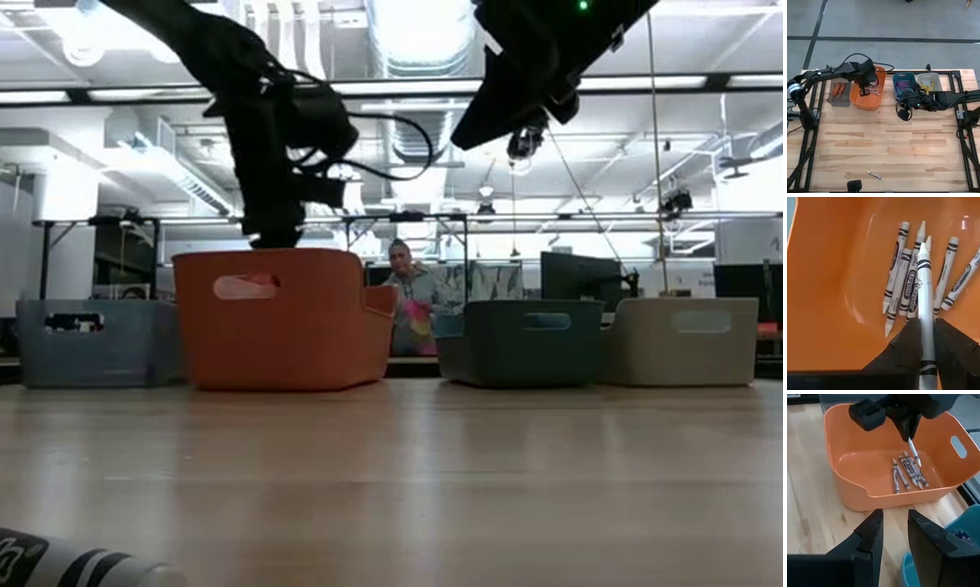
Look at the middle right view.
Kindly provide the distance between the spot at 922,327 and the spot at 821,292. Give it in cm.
12.9 centimeters
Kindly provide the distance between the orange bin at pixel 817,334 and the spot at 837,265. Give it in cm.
6.6 centimeters
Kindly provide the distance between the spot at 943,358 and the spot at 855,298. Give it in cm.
15.7 centimeters
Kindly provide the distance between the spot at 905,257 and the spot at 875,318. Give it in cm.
7.0 centimeters
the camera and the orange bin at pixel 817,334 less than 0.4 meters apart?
yes
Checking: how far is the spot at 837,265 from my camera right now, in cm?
20.7 centimeters
